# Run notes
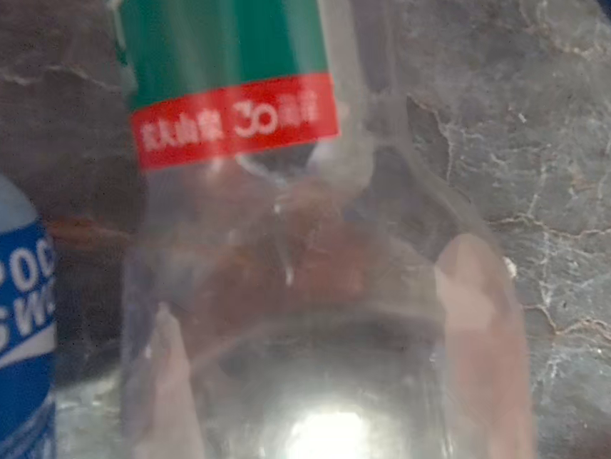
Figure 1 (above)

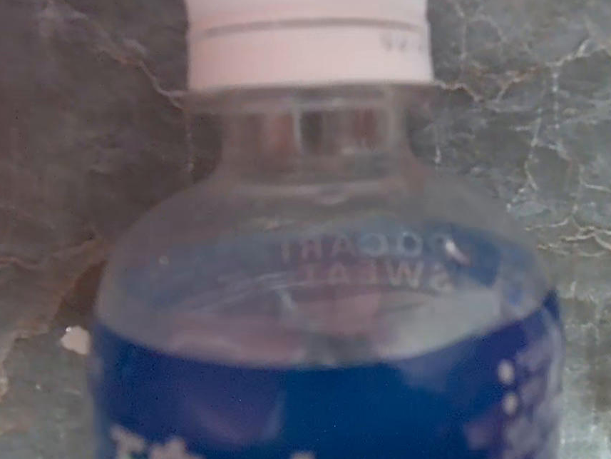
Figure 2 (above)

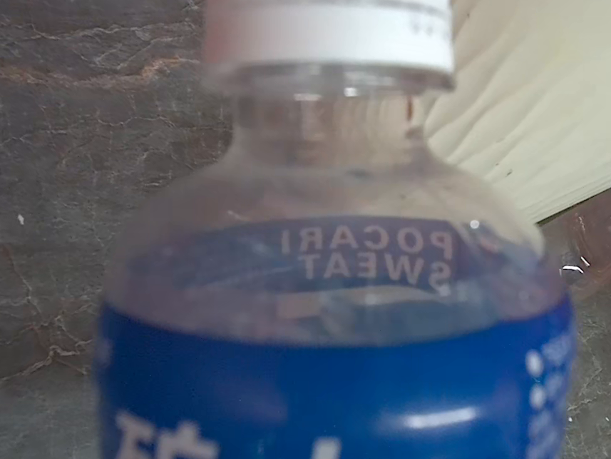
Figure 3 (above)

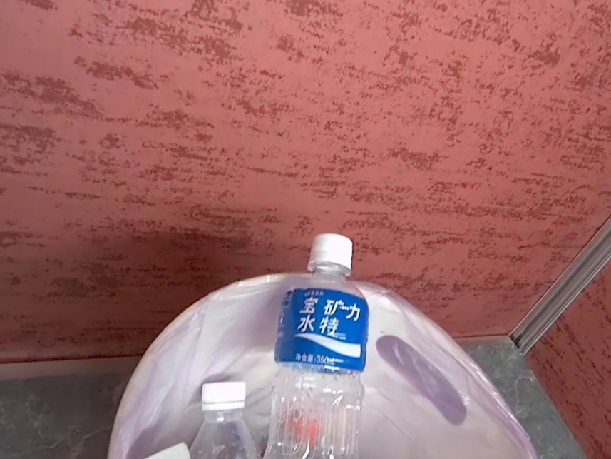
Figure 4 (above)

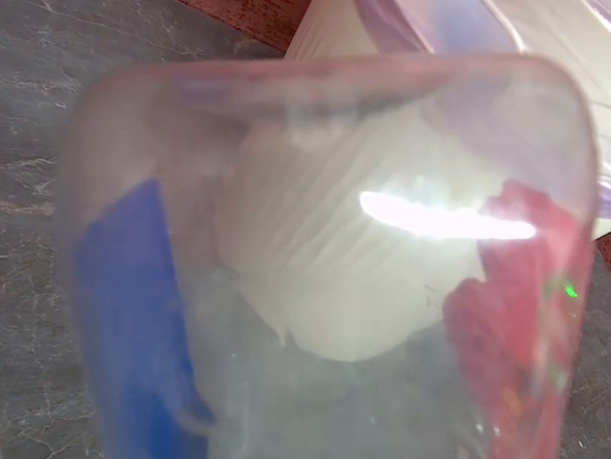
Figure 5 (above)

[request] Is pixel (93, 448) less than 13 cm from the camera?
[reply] No
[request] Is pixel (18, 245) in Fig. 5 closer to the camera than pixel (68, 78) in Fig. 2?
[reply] No
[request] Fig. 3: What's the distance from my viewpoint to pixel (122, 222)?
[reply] 30.0 cm
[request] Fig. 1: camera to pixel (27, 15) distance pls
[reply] 10.2 cm
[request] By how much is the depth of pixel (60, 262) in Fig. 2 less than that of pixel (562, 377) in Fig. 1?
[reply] 2.2 cm
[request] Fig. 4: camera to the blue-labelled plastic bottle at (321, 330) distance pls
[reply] 31.0 cm
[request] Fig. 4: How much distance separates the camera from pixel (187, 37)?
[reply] 38.7 cm
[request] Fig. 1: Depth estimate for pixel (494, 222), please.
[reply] 11.5 cm
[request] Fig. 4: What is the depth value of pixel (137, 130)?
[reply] 42.9 cm
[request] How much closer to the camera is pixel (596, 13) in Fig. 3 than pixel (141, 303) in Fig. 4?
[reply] 41.7 cm
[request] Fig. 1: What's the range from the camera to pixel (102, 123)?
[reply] 10.6 cm
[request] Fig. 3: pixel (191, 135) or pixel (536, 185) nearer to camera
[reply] Pixel (536, 185)
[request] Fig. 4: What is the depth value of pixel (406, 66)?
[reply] 45.3 cm
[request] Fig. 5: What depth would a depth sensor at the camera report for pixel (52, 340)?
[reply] 31.0 cm
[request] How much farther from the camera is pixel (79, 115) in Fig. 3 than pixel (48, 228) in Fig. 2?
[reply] 21.7 cm
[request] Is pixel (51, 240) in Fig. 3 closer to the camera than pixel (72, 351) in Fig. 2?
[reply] No
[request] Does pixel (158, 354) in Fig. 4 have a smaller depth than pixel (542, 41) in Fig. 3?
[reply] No
